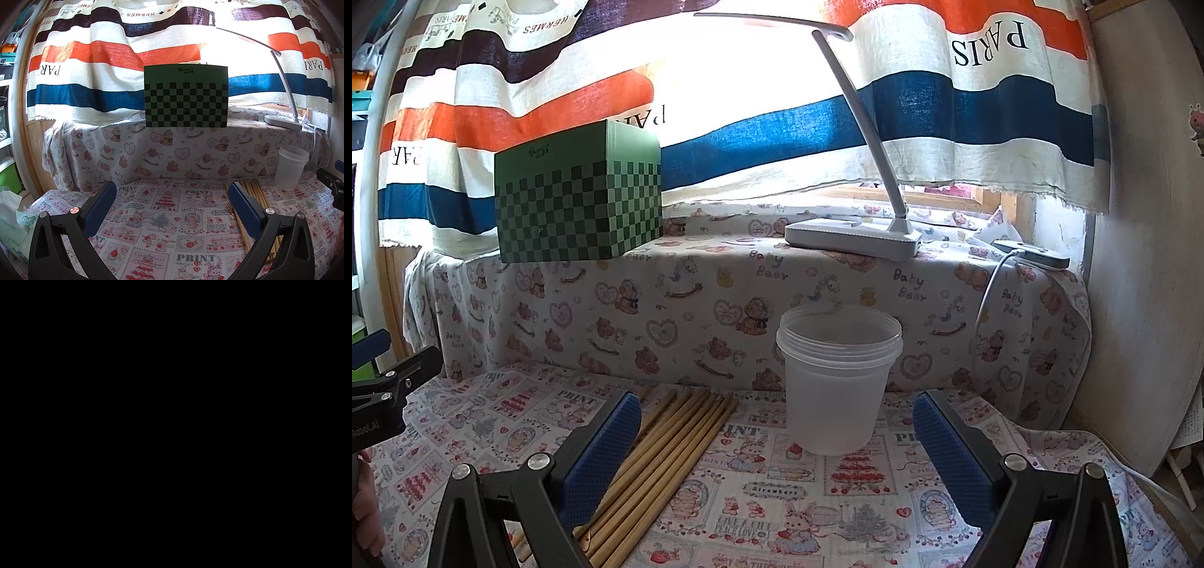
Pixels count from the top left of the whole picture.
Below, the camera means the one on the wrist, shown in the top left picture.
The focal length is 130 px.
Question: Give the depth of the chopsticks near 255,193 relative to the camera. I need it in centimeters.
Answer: About 24.8cm.

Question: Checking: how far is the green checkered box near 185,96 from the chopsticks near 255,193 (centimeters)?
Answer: About 26.9cm.

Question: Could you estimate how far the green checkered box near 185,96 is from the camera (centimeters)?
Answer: About 25.0cm.

